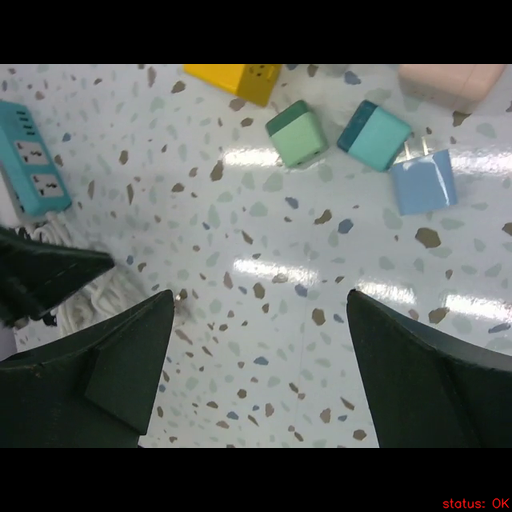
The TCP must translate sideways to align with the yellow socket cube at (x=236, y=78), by 0.02 m left.
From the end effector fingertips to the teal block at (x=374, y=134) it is 0.17 m.
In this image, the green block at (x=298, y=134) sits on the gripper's right.
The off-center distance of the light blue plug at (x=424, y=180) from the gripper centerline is 0.12 m right.
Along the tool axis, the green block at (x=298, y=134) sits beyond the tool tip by 0.17 m.
